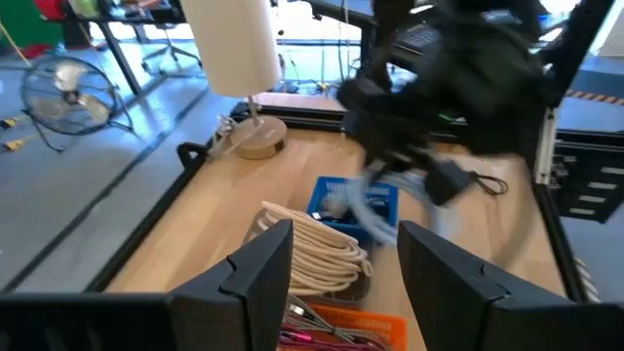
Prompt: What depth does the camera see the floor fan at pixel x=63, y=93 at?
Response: 227 centimeters.

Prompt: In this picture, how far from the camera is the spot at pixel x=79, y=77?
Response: That's 234 centimeters.

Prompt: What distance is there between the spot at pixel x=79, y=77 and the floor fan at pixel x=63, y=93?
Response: They're about 17 centimeters apart.

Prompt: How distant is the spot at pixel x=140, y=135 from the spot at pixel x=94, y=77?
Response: My estimate is 59 centimeters.

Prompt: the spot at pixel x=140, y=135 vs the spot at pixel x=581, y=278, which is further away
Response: The spot at pixel x=140, y=135 is further.

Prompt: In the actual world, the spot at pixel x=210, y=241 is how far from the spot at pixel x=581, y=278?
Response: About 61 centimeters apart.

